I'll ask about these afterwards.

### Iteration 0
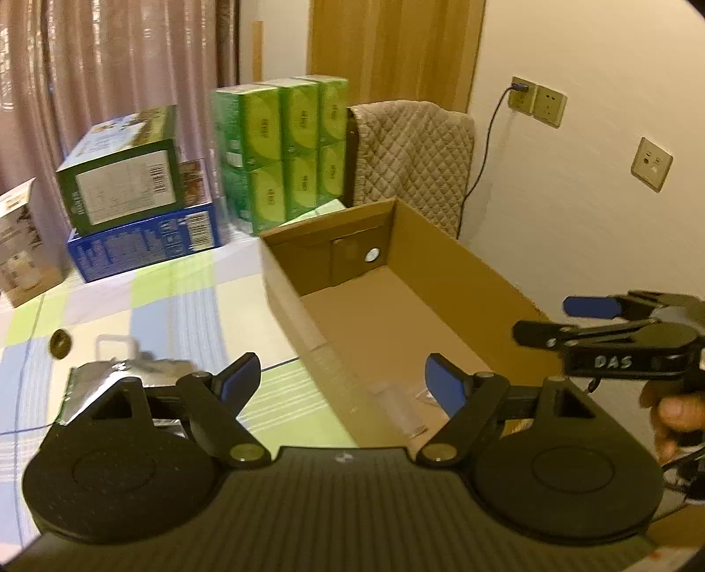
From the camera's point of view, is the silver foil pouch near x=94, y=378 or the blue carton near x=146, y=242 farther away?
the blue carton
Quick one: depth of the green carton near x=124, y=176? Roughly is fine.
approx. 380 millimetres
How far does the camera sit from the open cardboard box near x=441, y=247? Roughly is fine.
approx. 403 millimetres
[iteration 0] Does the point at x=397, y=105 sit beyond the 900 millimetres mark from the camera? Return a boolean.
false

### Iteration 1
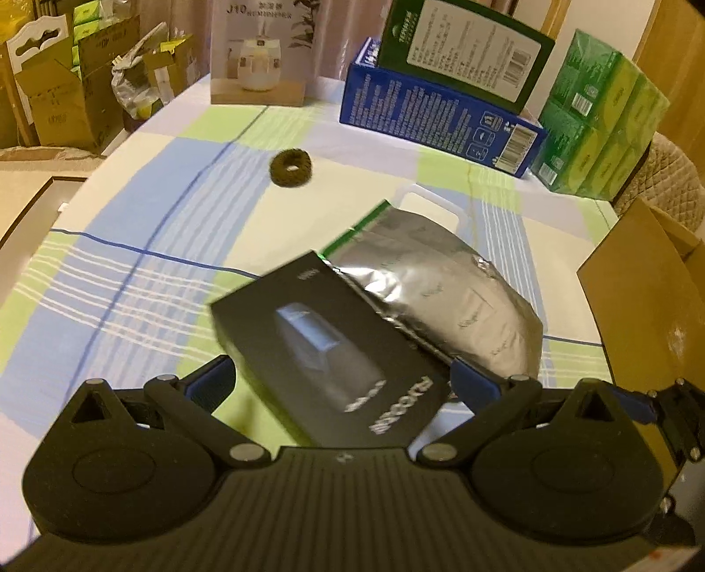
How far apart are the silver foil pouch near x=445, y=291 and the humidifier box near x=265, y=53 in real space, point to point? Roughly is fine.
approx. 355 millimetres
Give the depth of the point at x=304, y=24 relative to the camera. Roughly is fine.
approx. 304 millimetres
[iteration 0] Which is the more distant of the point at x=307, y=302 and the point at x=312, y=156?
the point at x=312, y=156
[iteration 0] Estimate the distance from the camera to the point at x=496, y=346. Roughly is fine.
approx. 367 millimetres
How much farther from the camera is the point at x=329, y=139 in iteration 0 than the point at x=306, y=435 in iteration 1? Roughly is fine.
440 millimetres
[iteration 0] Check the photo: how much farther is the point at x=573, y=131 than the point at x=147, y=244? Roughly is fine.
approx. 89 millimetres
